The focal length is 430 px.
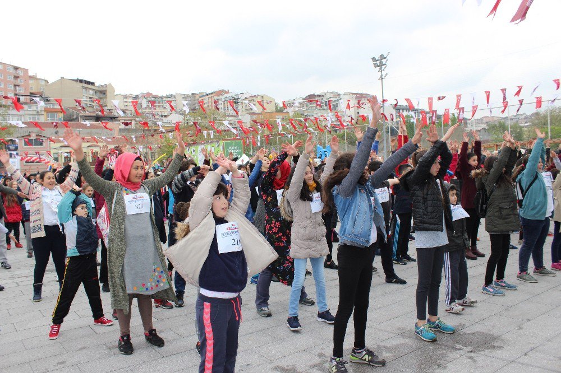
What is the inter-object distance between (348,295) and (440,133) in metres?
21.7

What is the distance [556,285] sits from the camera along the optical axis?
242 inches

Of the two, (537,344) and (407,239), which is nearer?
(537,344)

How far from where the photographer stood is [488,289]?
585 centimetres

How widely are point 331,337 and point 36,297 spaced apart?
14.9ft

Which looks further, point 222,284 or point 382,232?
point 382,232

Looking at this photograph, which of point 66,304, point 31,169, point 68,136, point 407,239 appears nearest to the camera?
point 68,136

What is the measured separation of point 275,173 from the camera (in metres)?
5.46

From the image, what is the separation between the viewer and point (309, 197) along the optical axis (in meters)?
4.89

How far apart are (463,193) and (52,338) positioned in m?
6.96

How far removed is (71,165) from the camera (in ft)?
18.8

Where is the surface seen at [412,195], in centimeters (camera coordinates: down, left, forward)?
(10, -141, 464)

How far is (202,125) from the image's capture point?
159ft

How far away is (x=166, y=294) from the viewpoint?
14.7ft

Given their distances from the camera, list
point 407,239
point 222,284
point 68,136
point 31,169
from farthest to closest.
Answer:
point 31,169 > point 407,239 > point 68,136 > point 222,284

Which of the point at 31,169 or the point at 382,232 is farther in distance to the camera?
the point at 31,169

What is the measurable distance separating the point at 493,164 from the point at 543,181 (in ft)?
2.85

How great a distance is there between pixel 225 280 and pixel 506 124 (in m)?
19.9

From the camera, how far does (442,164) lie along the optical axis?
4.53m

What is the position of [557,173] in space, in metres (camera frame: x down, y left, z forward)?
(-0.28, -5.98, 9.38)

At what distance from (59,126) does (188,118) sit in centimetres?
3219

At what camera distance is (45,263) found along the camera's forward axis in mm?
6484

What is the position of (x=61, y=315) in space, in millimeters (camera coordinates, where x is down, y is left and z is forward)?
(1454, 2457, 4879)
